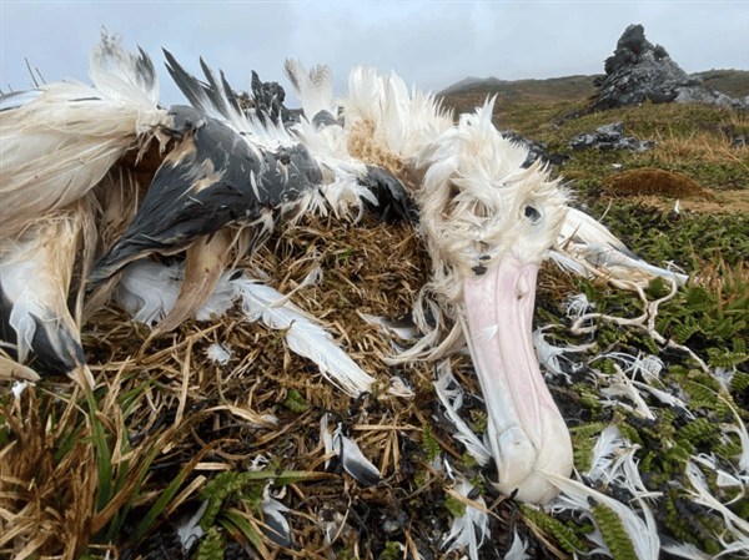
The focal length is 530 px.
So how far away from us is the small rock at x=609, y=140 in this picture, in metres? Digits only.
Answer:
3.184
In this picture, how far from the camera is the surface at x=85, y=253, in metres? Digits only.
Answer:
0.558
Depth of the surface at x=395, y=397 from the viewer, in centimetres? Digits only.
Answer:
54.3
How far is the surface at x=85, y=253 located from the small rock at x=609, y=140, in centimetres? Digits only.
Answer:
324.0
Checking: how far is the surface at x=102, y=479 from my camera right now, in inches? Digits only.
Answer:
15.5
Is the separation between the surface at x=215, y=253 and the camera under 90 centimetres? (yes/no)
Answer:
yes
